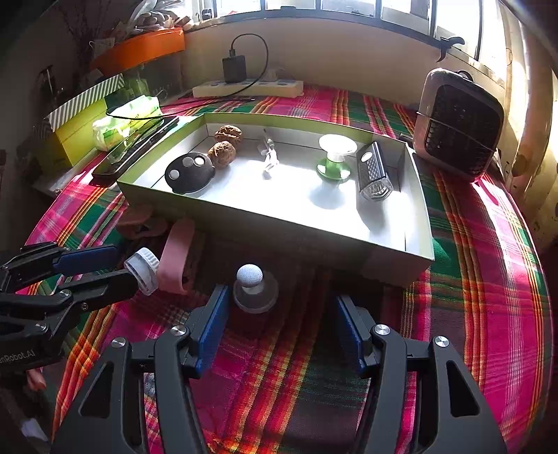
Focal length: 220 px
What is the true 3D distance from the point at x=397, y=144 to the knob at x=254, y=287? Answer in cm. Answer: 19.5 cm
What is the true 3D distance from the point at x=129, y=343 to the point at x=193, y=383? Answer in cm. Answer: 5.0 cm
What is the true 3D distance from the point at x=315, y=177 to the point at x=213, y=78? Answer in cm. Answer: 53.1 cm
What is the true 3D distance from the point at x=165, y=91 to the point at x=180, y=276? Answer in cm. Answer: 58.7 cm
camera to the knob at x=254, y=287 longer than camera to the point at x=315, y=177? Write 1 for yes and 0 for no. Answer: 0
